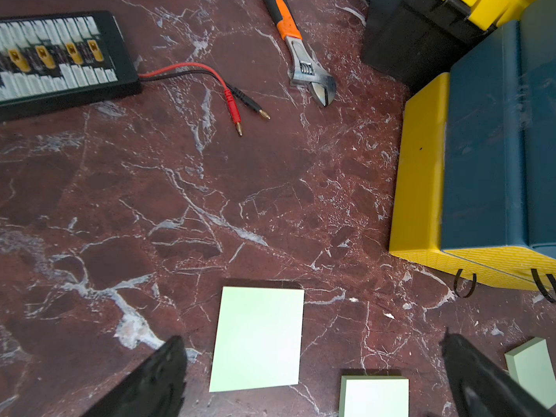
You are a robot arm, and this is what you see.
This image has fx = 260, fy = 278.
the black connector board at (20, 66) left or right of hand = left
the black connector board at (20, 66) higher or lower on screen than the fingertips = higher
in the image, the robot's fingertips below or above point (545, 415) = above
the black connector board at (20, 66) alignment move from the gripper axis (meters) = left: 0.226 and up: 0.081
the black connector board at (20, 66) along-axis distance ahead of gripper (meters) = 0.159
